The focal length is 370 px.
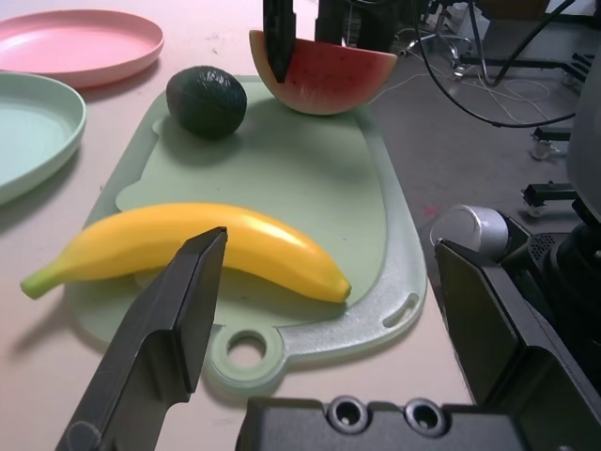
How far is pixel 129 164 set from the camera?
276 millimetres

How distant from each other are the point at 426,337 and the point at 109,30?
0.487 meters

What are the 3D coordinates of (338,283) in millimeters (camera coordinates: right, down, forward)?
(19, 28, 187)

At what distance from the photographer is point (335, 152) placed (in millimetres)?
299

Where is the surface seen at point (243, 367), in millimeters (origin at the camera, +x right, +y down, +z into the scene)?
(-26, 64, 168)

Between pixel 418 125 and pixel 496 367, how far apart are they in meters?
2.008

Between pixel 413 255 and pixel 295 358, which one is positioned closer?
pixel 295 358

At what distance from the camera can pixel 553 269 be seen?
1.147 feet

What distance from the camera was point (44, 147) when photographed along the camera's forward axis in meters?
0.278

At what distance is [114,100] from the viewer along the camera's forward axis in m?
0.347

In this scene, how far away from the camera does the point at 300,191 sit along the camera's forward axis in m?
0.262

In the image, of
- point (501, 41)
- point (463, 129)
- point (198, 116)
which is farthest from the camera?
point (501, 41)

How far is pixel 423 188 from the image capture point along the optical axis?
155.6cm

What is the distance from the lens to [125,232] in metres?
0.182

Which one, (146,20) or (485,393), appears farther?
(146,20)

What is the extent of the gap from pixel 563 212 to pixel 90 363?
1732mm

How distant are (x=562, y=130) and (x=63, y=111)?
6.811ft

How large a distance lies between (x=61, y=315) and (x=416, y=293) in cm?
18.5

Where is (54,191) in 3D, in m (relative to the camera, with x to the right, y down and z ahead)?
(-0.167, -0.025, 0.251)

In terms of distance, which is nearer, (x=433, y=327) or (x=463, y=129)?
(x=433, y=327)

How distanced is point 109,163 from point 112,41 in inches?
9.30

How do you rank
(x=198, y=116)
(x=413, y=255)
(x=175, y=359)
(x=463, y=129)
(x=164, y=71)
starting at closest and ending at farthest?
(x=175, y=359) → (x=413, y=255) → (x=198, y=116) → (x=164, y=71) → (x=463, y=129)

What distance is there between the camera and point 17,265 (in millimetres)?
206
